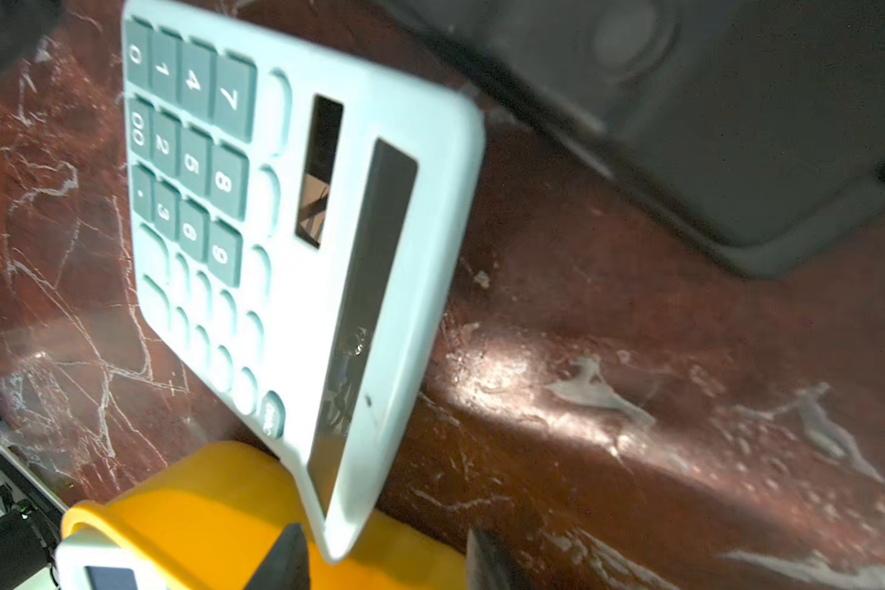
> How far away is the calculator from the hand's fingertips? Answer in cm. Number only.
8.9
